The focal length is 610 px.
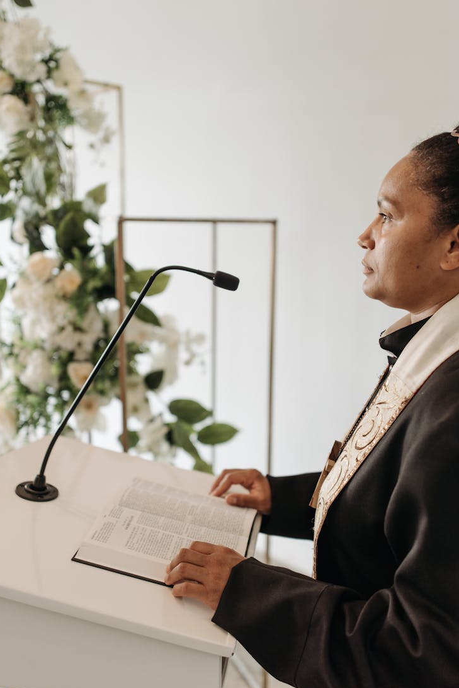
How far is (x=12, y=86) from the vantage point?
1925 mm

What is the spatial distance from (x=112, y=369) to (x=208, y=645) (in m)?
1.42

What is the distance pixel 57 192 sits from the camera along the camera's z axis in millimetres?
2107

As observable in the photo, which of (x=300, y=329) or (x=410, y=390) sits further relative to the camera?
(x=300, y=329)

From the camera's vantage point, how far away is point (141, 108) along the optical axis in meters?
2.60

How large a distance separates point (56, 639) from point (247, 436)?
168 cm

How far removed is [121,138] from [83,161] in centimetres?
39

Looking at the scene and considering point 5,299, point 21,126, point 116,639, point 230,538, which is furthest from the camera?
point 5,299

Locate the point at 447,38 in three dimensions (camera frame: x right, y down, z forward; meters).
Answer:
(0.62, -0.88, 1.75)

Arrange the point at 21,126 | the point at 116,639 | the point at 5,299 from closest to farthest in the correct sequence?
the point at 116,639, the point at 21,126, the point at 5,299

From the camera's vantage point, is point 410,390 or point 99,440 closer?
point 410,390

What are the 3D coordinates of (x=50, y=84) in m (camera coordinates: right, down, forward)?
(-0.65, -0.95, 2.25)

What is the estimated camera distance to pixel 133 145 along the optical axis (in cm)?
266

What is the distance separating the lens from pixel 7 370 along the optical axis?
7.11 feet

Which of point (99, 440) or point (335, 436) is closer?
point (335, 436)

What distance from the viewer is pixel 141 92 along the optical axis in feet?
8.46

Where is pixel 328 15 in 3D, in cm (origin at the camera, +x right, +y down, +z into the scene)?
(33, -108, 202)

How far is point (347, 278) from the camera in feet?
6.90

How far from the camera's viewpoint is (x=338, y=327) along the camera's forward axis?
2.16 meters

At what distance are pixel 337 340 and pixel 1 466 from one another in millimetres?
1263

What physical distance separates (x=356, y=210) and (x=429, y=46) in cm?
52

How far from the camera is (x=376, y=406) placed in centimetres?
102

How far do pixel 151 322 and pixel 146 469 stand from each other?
79 cm
